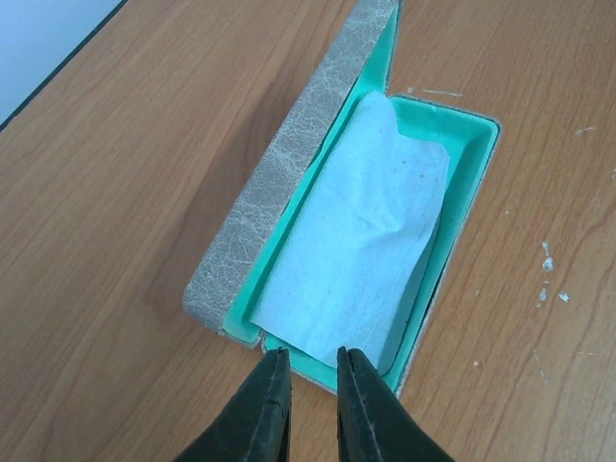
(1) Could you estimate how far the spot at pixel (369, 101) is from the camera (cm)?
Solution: 20.7
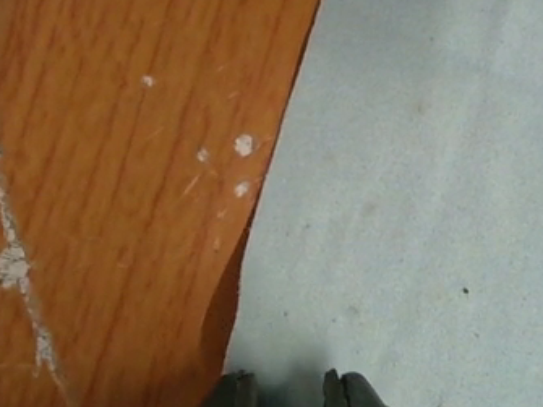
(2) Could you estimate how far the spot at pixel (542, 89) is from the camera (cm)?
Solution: 10.3
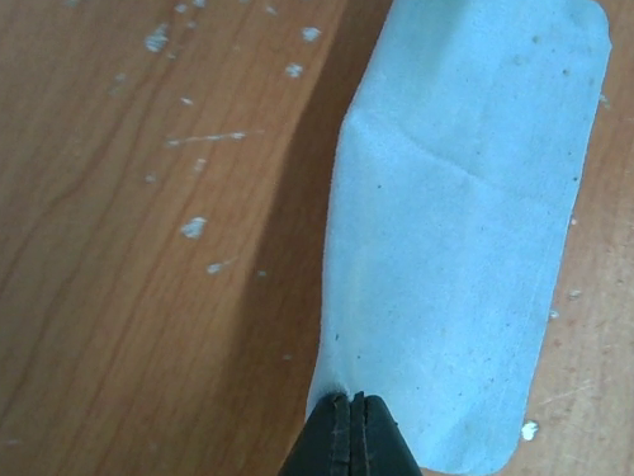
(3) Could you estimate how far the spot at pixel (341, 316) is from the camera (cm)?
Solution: 11.9
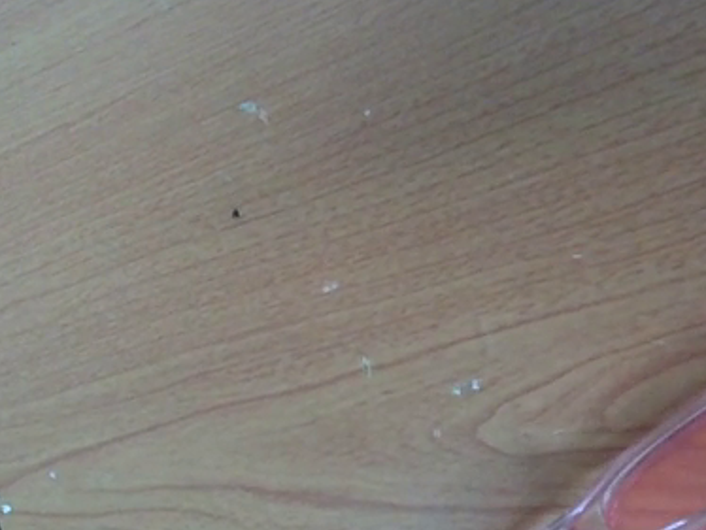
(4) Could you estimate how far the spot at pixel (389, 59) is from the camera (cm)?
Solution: 15.9
